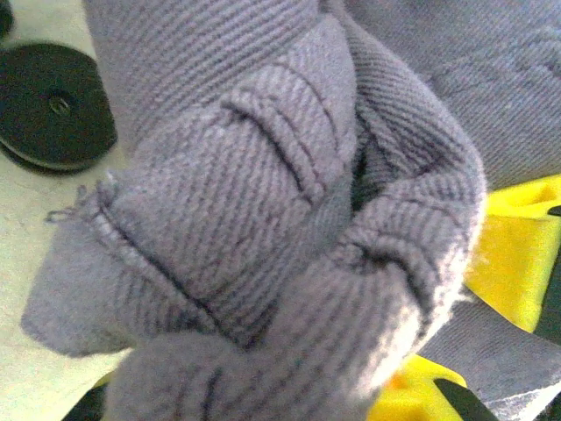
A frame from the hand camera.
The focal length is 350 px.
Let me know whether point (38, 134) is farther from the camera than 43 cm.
No

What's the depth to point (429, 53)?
Approximately 10.4 cm

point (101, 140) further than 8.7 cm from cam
Yes

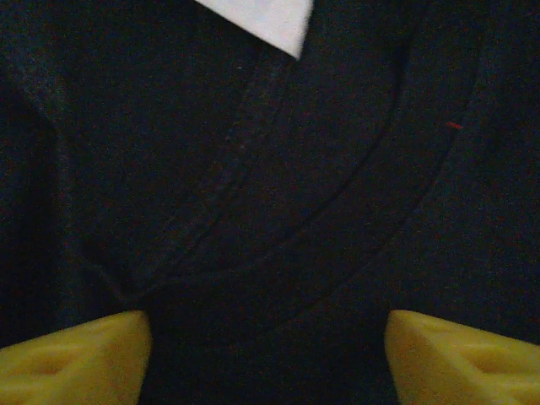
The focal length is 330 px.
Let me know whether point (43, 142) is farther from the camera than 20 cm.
No

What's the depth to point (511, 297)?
Approximately 10.3 cm

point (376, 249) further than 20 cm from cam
No

